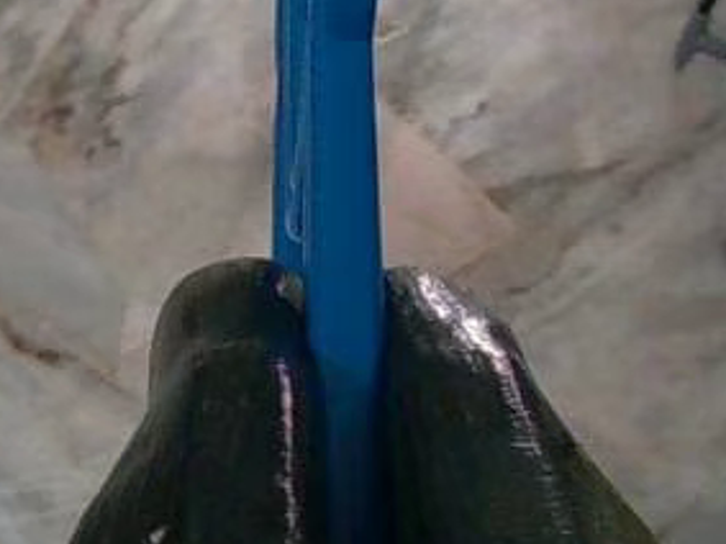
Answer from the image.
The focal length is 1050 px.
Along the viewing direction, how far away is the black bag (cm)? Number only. no black bag visible
Which is nearer in depth, the surface at (658, 73) or the surface at (601, 506)? surface at (601, 506)
